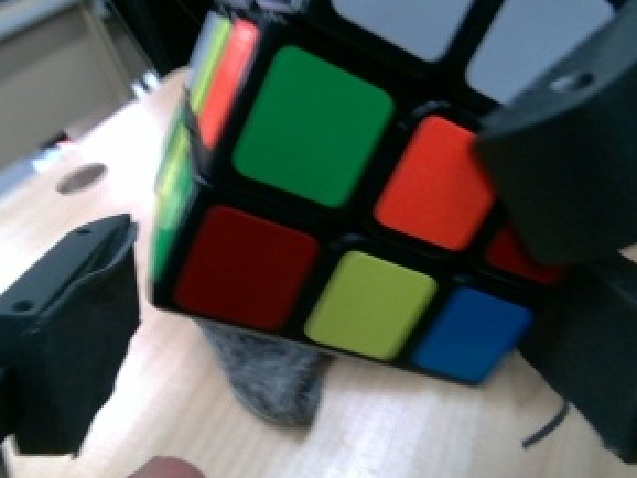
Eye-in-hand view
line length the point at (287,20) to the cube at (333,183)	29 millimeters
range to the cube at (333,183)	89 millimeters
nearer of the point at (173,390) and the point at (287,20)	the point at (287,20)
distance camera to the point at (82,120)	1679 millimeters
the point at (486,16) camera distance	81 millimeters
